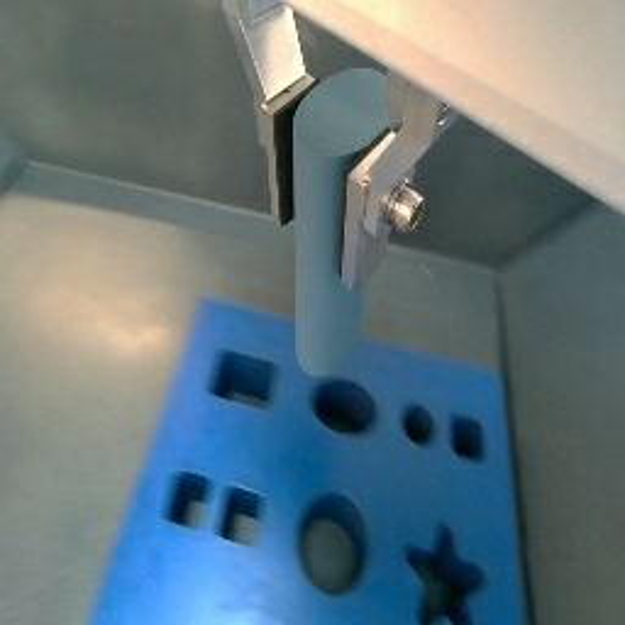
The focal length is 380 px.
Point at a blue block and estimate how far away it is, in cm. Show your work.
Location: (406, 455)
Edge pixels: (147, 462), (509, 462)
Size in pixels = 509 - 147 = 362 px
Actual size ≈ 23.2 cm
Depth = focal length · actual size / size in pixels = 380 · 23.2 / 362 = 24.4 cm
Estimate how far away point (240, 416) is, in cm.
25.3
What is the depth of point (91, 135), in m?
0.40
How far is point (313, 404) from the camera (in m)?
0.27
